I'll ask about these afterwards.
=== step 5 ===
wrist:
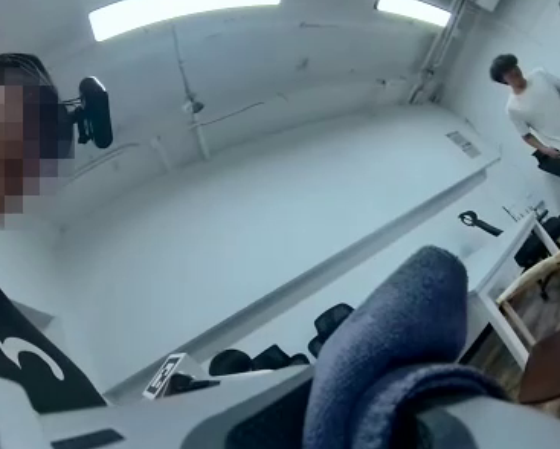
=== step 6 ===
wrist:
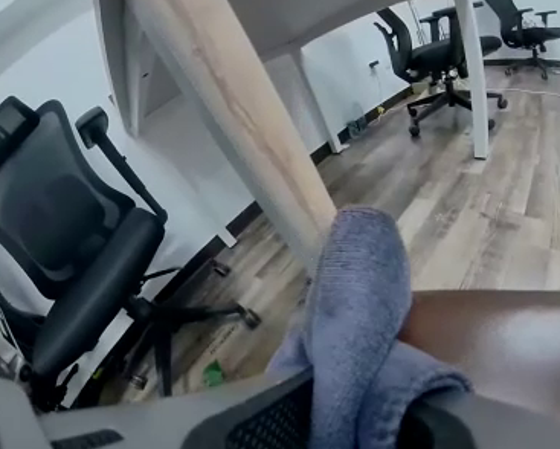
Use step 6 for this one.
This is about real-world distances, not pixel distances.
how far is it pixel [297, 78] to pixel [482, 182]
115cm.
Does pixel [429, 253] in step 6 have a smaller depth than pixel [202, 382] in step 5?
Nope.
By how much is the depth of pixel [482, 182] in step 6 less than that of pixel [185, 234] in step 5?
130cm.
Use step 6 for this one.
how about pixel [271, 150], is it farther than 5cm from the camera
Yep.
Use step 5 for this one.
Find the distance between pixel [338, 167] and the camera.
234cm.
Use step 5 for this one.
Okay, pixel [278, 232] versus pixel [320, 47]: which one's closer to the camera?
Pixel [278, 232].
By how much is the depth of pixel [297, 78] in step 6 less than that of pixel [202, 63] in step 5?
61cm.
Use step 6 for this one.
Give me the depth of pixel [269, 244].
106cm.
